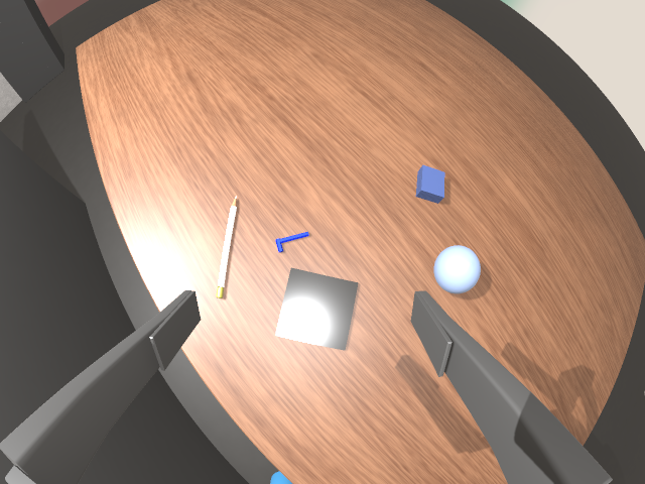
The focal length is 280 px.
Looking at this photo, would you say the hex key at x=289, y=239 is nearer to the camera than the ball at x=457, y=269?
no
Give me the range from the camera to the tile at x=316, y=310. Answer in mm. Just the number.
298
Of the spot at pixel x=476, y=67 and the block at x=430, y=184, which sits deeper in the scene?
spot at pixel x=476, y=67
